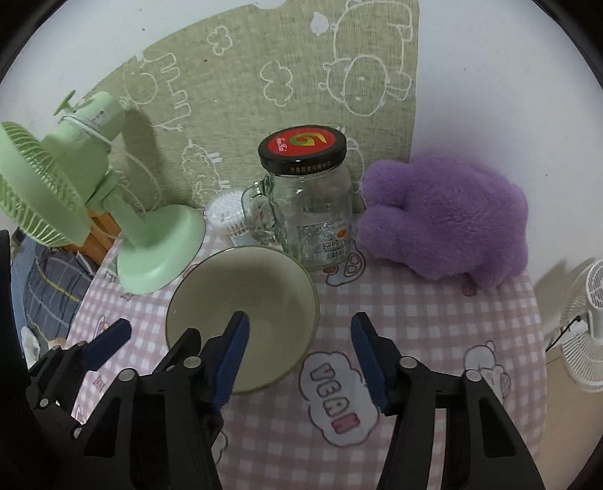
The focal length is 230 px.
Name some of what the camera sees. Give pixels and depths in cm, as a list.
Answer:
- bowl [271, 309]: 19.7 cm

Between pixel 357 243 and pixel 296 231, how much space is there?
0.100m

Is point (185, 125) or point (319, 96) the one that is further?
point (185, 125)

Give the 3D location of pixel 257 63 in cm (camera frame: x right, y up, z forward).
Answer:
(-4.4, 20.3, 17.5)

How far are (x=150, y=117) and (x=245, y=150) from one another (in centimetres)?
15.8

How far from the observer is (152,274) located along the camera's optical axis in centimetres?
26.9

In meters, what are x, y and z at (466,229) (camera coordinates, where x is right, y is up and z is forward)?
(0.159, 0.028, 0.179)

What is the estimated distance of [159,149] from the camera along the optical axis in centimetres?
27.8

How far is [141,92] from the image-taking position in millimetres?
199

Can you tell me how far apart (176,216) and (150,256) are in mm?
79

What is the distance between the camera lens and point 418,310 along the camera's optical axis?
0.212 m

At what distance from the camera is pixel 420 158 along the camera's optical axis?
0.714 feet

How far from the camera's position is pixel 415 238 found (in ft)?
0.683

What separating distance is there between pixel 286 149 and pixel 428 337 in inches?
8.38

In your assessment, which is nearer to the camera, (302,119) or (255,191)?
(255,191)

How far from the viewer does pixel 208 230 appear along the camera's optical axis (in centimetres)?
32.5

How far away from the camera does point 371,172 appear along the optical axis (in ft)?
0.753

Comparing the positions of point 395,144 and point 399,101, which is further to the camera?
point 395,144
